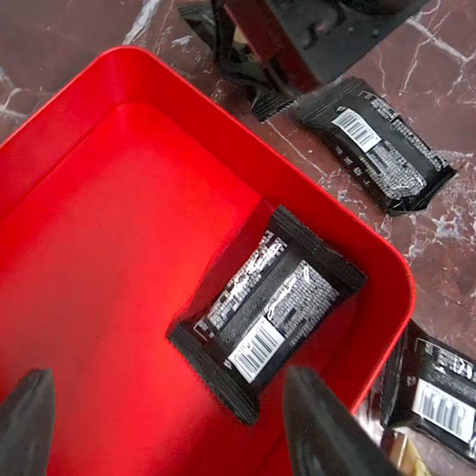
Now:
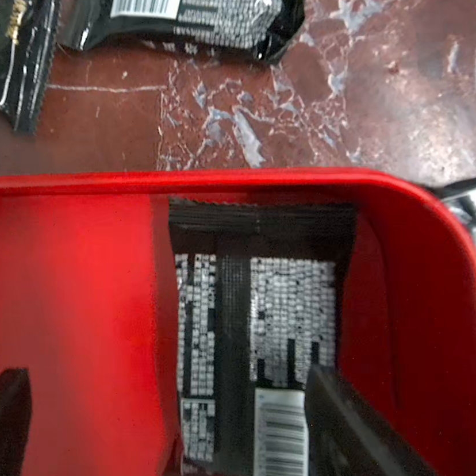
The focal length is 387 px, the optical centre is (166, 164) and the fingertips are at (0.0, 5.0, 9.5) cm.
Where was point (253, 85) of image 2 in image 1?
[371, 215]
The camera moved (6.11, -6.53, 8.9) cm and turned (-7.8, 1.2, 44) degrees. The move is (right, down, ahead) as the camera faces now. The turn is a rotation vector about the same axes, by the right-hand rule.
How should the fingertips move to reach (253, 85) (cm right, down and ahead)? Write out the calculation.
In image 1: (371, 215)
Lens distortion: small, but non-square pixels can throw off triangulation
Depth by eye: about 14.4 cm
Right of the camera: about 3.2 cm
Down from the camera: about -2.7 cm
Offset = (right, down, depth) - fingertips = (3.2, -2.7, 14.4) - (0.0, 5.0, 9.5) = (3.2, -7.7, 4.9) cm
Between the fingers? no
